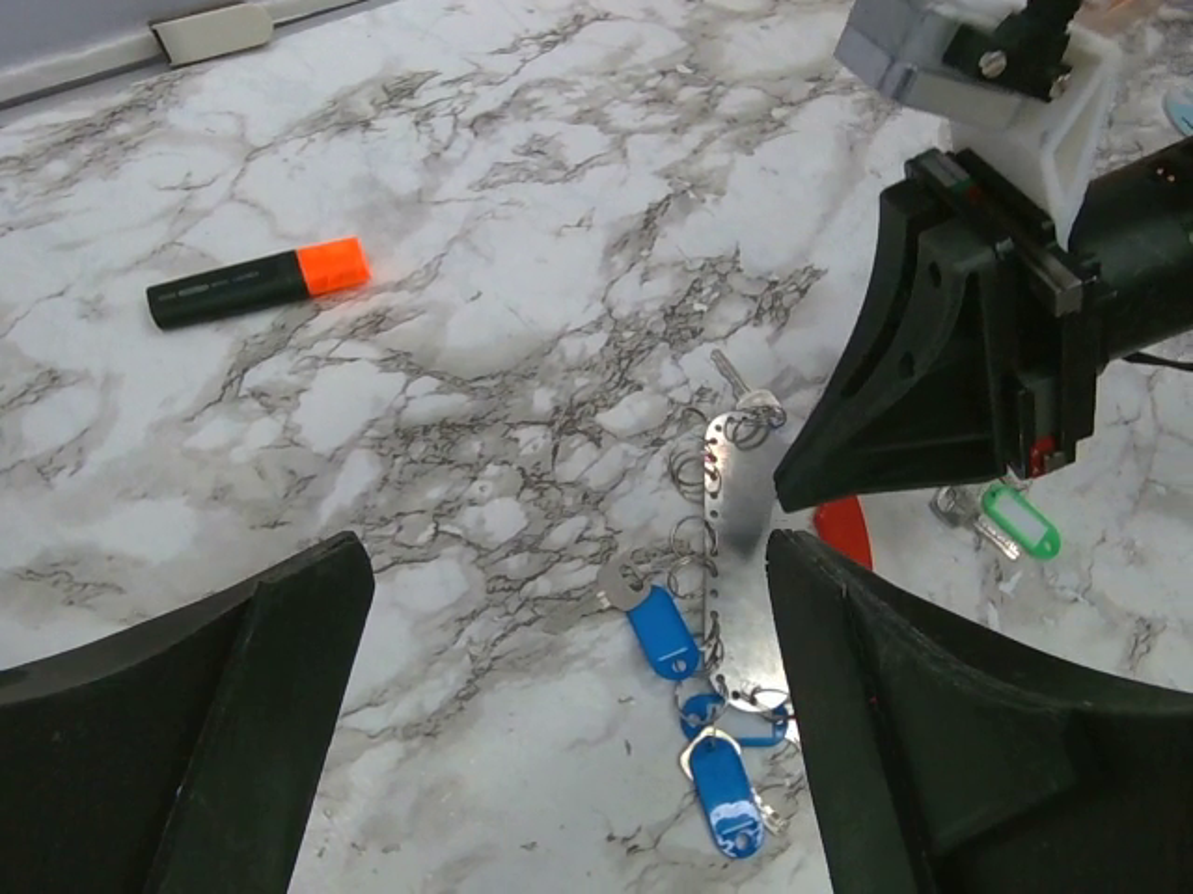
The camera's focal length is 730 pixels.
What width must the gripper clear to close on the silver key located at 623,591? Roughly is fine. 2 cm
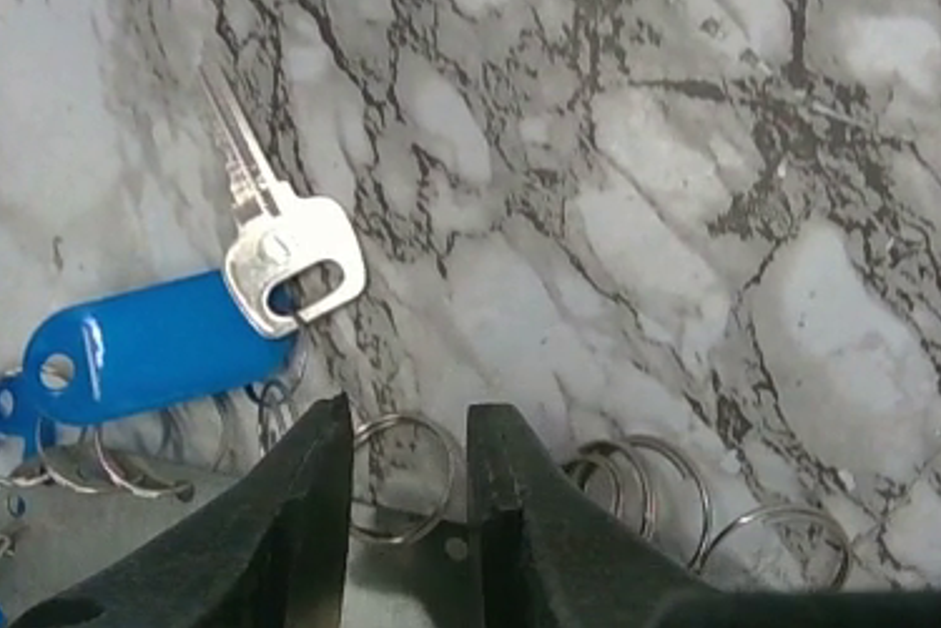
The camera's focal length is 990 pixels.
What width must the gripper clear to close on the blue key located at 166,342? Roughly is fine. 2 cm
